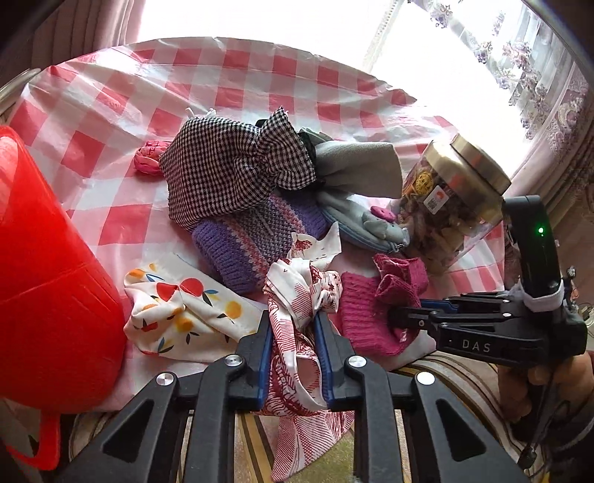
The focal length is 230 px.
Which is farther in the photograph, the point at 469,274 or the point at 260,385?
the point at 469,274

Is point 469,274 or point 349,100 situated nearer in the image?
point 469,274

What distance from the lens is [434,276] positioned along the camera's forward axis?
274 mm

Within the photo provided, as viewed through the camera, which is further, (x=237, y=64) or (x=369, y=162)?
(x=237, y=64)

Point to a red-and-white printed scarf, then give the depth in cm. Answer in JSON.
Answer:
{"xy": [300, 294], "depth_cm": 11.4}

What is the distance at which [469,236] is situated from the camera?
229mm

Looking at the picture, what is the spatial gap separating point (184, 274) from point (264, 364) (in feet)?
0.38

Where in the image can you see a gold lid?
[481, 165]

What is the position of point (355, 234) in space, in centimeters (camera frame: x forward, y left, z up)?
(22.8, -6.4, 2.2)

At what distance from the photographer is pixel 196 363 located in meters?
0.14

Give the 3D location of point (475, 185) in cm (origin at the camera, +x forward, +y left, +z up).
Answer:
(17.4, -19.1, 7.4)

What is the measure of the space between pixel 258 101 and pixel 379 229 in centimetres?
37.5

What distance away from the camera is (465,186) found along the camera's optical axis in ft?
0.59

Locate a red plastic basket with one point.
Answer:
(48, 282)

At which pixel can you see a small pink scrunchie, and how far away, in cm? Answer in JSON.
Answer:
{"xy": [148, 158], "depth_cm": 22.4}

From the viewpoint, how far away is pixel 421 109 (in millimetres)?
474

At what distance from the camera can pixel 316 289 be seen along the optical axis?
12.1 centimetres

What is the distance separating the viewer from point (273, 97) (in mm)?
406

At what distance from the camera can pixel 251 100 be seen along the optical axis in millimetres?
389

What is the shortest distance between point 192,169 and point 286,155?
8.5 centimetres

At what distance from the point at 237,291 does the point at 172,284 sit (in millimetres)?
52

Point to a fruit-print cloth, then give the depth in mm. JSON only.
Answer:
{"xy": [178, 308], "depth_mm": 132}

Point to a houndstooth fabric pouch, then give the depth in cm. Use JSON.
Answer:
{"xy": [229, 175], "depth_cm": 17.4}
